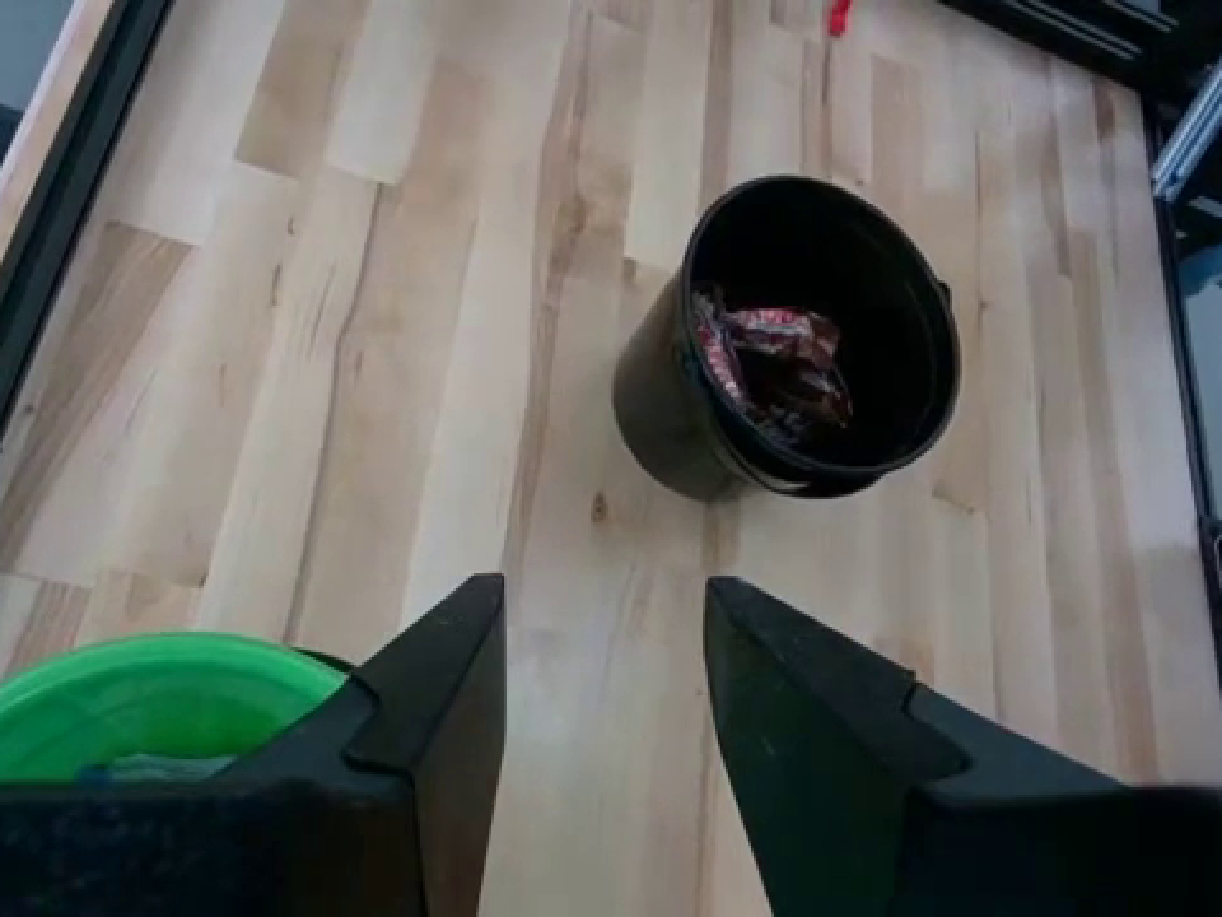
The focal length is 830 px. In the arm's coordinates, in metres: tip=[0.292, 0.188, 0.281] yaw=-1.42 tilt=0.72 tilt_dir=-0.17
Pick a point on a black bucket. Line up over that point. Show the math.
Black bucket: at (795, 245)
Spot straight below the gripper: (392, 708)
Error right in the image: about 0.185 m
Error up in the image: about 0.226 m
Image right, in the arm's axes = (cos(yaw), sin(yaw)) = (cos(-1.42), sin(-1.42)) = (0.150, -0.989)
Image up, in the arm's axes = (-sin(yaw), cos(yaw)) = (0.989, 0.150)
Move = error right * image right + error up * image up = 0.185 * (0.150, -0.989) + 0.226 * (0.989, 0.150) = (0.251, -0.149) m
Target = tip + move = (0.292, 0.188) + (0.251, -0.149) = (0.543, 0.039) m
Distance to move = sqrt(0.251^2 + (-0.149)^2) = 0.292 m
Lined up already (within 0.02 m)? 0.292 >= 0.02, so no
